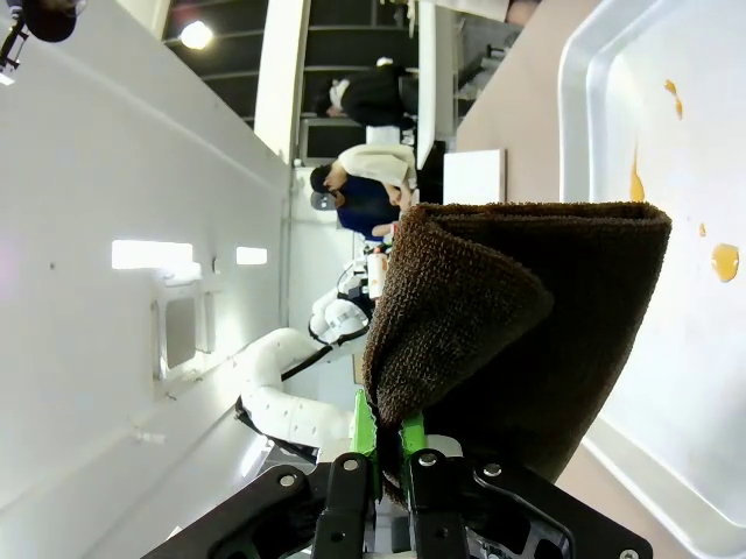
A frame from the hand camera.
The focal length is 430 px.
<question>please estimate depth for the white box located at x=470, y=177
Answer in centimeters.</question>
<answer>68.2</answer>
